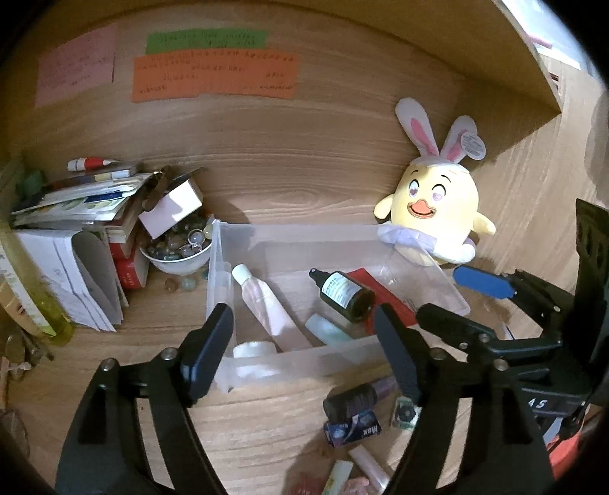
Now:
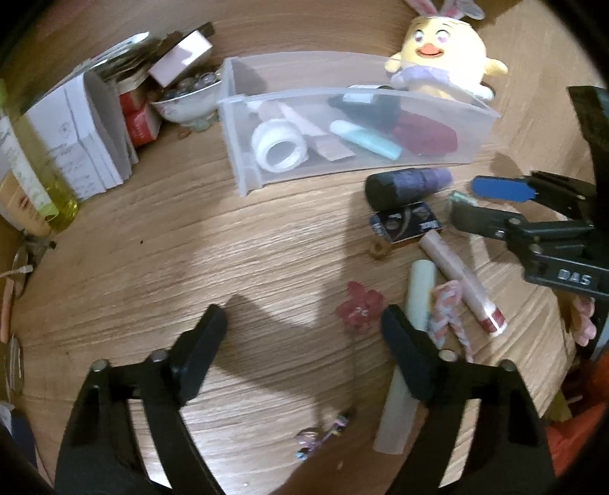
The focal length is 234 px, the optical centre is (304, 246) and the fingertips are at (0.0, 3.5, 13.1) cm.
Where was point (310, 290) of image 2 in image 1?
[272, 474]
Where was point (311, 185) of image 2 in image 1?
[281, 390]
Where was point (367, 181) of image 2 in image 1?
[325, 399]
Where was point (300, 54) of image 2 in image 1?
[288, 228]
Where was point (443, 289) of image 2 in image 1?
[351, 486]
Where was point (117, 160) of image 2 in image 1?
[110, 312]
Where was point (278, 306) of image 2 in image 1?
[250, 481]
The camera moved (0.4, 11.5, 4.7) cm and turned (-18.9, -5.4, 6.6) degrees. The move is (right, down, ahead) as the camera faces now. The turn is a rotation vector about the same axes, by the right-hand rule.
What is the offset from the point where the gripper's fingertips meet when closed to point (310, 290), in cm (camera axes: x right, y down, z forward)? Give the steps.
Match in image 1: (272, 474)
Lens distortion: too large to triangulate
Estimated depth ≈ 13.0 cm
Right of the camera = (x − centre x) × depth ÷ focal length = (310 − 304) × 13.0 ÷ 234 = 0.3 cm
Down from the camera = (y − centre y) × depth ÷ focal length = (290 − 246) × 13.0 ÷ 234 = 2.4 cm
Offset = (right, down, depth) − fingertips = (0.3, 2.4, 13.0) − (0.0, 3.5, 13.1) = (0.3, -1.1, -0.1) cm
Would the fingertips close on that exact spot? yes
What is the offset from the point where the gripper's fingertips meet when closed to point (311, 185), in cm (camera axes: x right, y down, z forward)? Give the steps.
Match in image 1: (281, 390)
Lens distortion: too large to triangulate
Estimated depth ≈ 17.7 cm
Right of the camera = (x − centre x) × depth ÷ focal length = (311 − 304) × 17.7 ÷ 234 = 0.5 cm
Down from the camera = (y − centre y) × depth ÷ focal length = (185 − 246) × 17.7 ÷ 234 = -4.6 cm
Offset = (right, down, depth) − fingertips = (0.5, -4.6, 17.7) − (0.0, 3.5, 13.1) = (0.5, -8.1, 4.6) cm
Would the fingertips close on that exact spot? no
